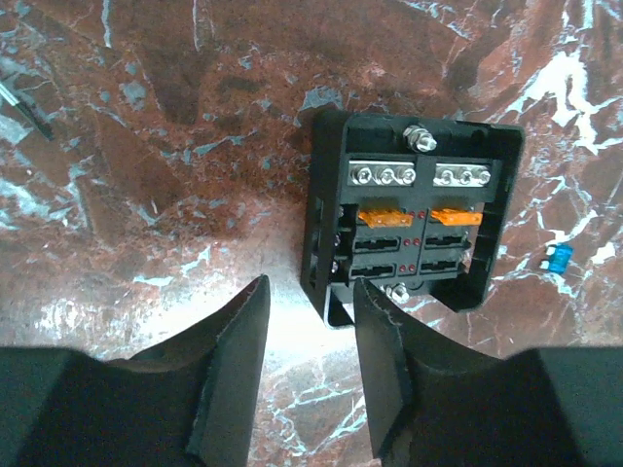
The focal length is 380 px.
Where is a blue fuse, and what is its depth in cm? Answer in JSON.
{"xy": [559, 253], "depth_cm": 23.9}
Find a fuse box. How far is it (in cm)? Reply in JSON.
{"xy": [410, 198], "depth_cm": 15.7}
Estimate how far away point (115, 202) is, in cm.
14.4
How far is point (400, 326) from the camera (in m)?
0.09
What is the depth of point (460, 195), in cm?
16.6
